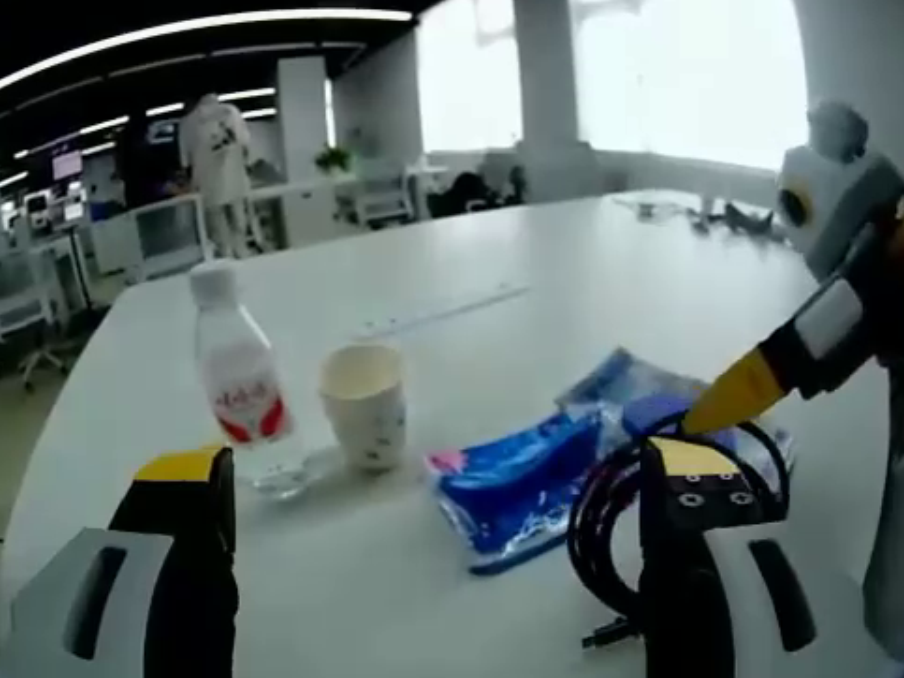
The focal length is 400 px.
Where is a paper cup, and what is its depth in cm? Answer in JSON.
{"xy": [364, 407], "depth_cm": 25.0}
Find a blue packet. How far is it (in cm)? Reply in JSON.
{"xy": [519, 486], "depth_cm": 23.2}
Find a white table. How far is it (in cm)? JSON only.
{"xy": [538, 289], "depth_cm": 61.5}
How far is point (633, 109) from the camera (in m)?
2.228
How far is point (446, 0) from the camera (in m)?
3.463
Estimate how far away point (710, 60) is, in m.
1.625
